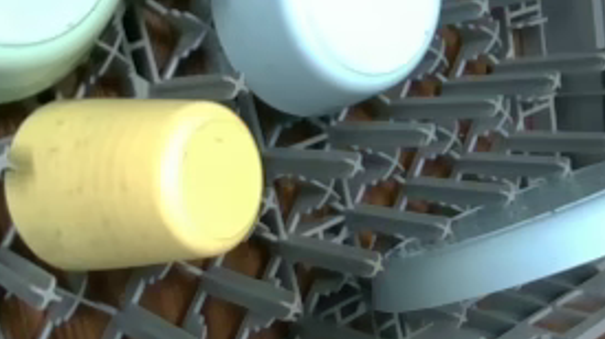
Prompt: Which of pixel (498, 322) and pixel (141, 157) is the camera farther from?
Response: pixel (498, 322)

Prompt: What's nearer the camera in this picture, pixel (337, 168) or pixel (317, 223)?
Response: pixel (337, 168)

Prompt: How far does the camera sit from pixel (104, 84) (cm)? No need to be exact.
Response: 35

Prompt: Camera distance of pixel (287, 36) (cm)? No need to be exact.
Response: 32

